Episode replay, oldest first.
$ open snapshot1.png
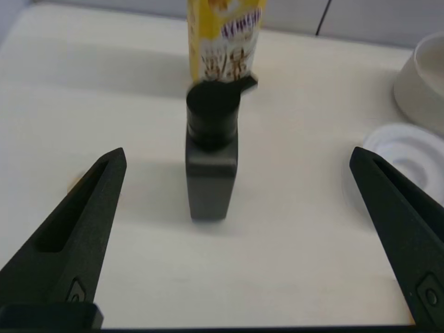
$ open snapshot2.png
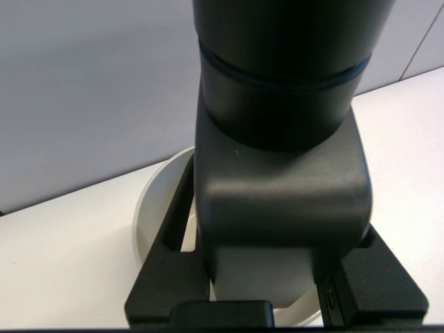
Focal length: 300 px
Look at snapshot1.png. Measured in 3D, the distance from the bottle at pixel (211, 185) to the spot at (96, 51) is 28.6 cm.
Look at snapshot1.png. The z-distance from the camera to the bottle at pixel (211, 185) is 21.5 cm.
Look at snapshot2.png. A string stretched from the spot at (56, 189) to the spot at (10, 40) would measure 12.1 cm.
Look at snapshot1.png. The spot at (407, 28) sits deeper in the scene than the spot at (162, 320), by 15.7 cm.
